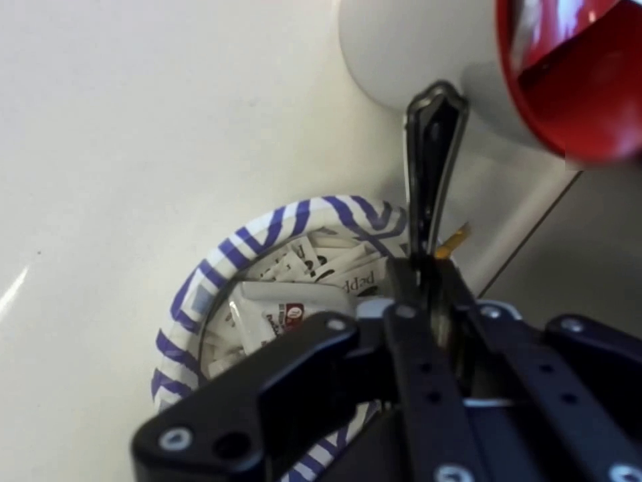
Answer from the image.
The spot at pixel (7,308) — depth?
0.194 metres.

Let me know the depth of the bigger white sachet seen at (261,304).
0.211 metres.

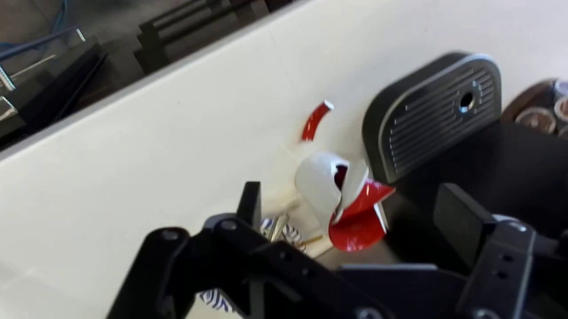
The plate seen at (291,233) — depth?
0.415 metres.

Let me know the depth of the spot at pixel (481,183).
0.423 metres.

